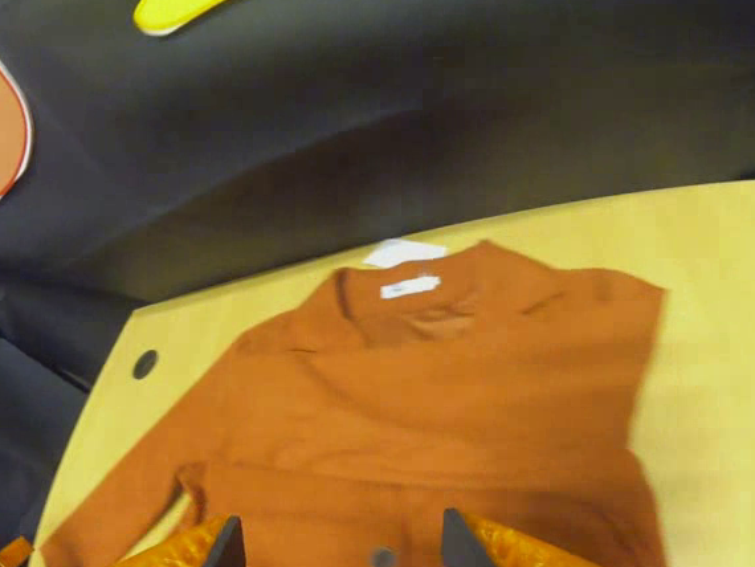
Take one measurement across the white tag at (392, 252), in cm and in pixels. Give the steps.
True size ~ 8.1 cm
Opposite edges: (365, 258), (431, 245)
Apparent size = sqrt((431 - 365)**2 + (258 - 245)**2) = 67 px
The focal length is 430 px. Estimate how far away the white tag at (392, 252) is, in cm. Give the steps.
Depth = focal length * true size / apparent size = 430 * 8.1 / 67 = 52.0 cm
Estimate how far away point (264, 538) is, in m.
0.32
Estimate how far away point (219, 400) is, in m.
0.46
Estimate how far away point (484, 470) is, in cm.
26.6
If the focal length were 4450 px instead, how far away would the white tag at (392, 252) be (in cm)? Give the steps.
Depth = focal length * true size / apparent size = 4450 * 8.1 / 67 = 538.0 cm
